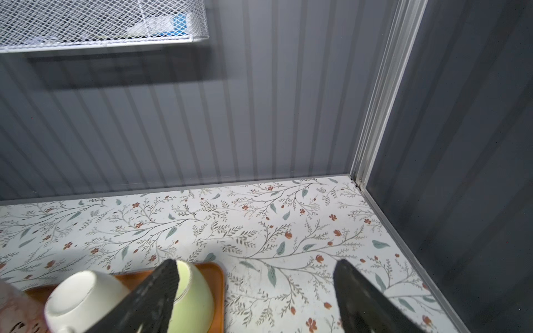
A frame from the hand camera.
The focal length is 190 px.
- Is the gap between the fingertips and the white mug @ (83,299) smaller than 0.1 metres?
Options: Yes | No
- No
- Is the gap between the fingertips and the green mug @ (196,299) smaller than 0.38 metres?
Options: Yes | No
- Yes
